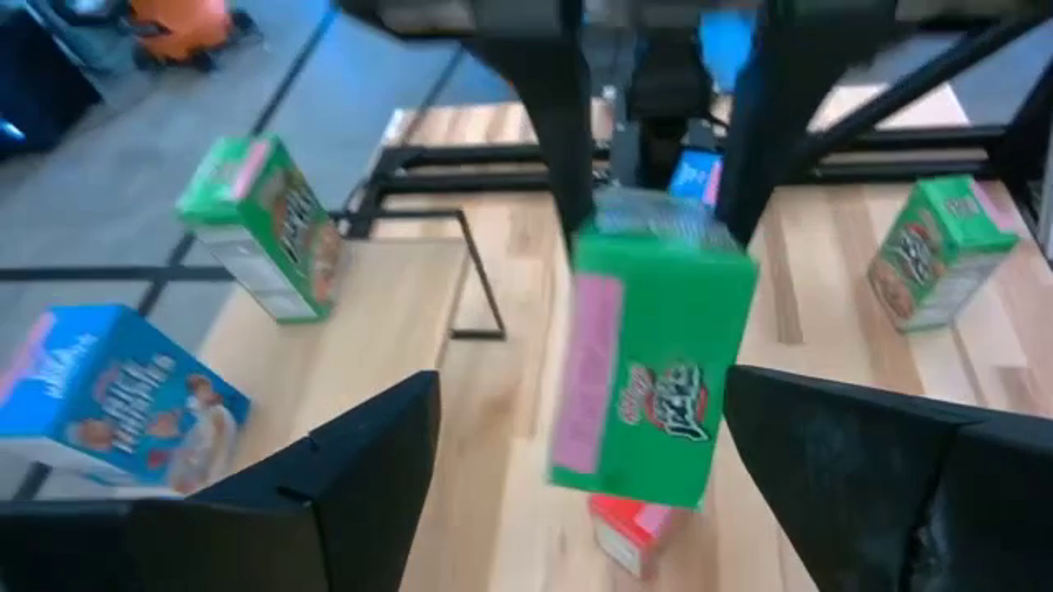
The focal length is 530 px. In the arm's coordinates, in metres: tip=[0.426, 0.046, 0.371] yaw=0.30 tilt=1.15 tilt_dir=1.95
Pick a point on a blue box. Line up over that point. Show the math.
Blue box: pixel (696, 175)
Spot straight below the gripper: (601, 504)
Gap right in the picture ~ 0.107 m
Gap up in the picture ~ 0.359 m
Picture right, in the arm's axes = (cos(yaw), sin(yaw)) = (cos(0.30), sin(0.30)) = (0.955, 0.296)
Picture up, in the arm's axes = (-sin(yaw), cos(yaw)) = (-0.296, 0.955)
Move = gap right * picture right + gap up * picture up = 0.107 * (0.955, 0.296) + 0.359 * (-0.296, 0.955) = (-0.004, 0.375) m
New position = tip + move = (0.426, 0.046) + (-0.004, 0.375) = (0.422, 0.421) m
Distance to move = sqrt((-0.004)**2 + 0.375**2) = 0.375 m
Lined up before moving (within 0.02 m)? 0.375 >= 0.02, so no
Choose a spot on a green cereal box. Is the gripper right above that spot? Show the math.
Green cereal box: pixel (254, 214)
Spot straight below the gripper: (601, 504)
Gap right in the picture ~ -0.198 m
Gap up in the picture ~ 0.208 m
Picture right, in the arm's axes = (cos(yaw), sin(yaw)) = (cos(0.30), sin(0.30)) = (0.955, 0.296)
Picture up, in the arm's axes = (-sin(yaw), cos(yaw)) = (-0.296, 0.955)
Move = gap right * picture right + gap up * picture up = -0.198 * (0.955, 0.296) + 0.208 * (-0.296, 0.955) = (-0.251, 0.140) m
New position = tip + move = (0.426, 0.046) + (-0.251, 0.140) = (0.175, 0.186) m
Distance to move = sqrt((-0.251)**2 + 0.140**2) = 0.287 m
Lined up (within 0.02 m)? 0.287 >= 0.02, so no
